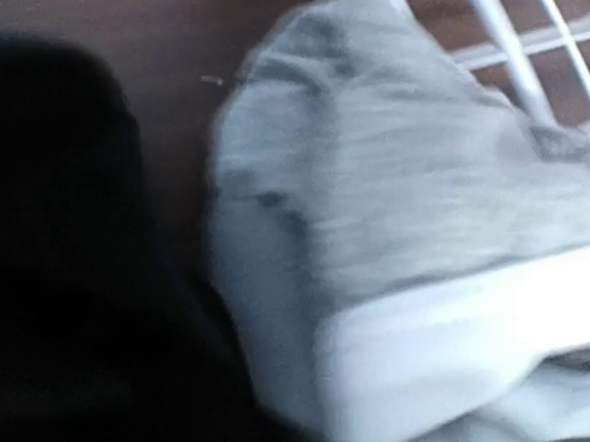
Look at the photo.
What depth does the camera see point (488, 280) at? Answer in a sentence.
=> The depth is 56 mm.
What depth does the camera see point (86, 19) at? Answer in a sentence.
=> The depth is 106 mm.
What depth does the camera see point (161, 66) at? Answer in a sentence.
=> The depth is 111 mm.
